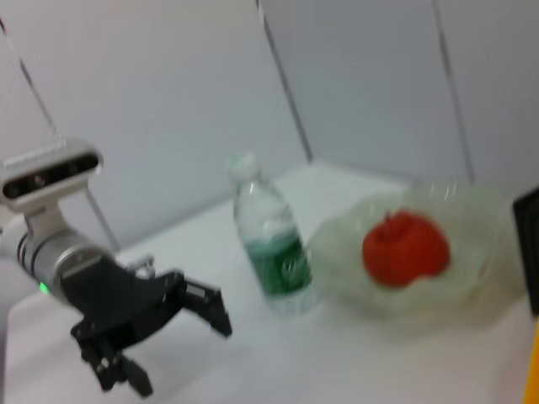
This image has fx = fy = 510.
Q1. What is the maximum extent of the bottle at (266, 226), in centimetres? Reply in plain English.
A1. My estimate is 17.4 cm.

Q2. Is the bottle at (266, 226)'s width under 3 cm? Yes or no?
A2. No

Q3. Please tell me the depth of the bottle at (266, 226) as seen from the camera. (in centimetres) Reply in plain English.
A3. Roughly 49.7 cm.

